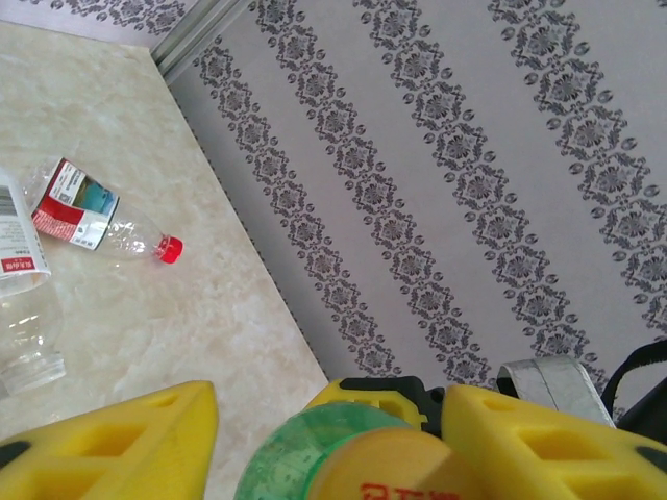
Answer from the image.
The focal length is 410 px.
More than 10 inches between the camera and the surface at [117, 382]?

Yep

Measure the surface at [374, 372] to the surface at [117, 382], straight line.

16.0 inches

Compute the depth of the surface at [211, 199] in camera coordinates.

24.6 inches

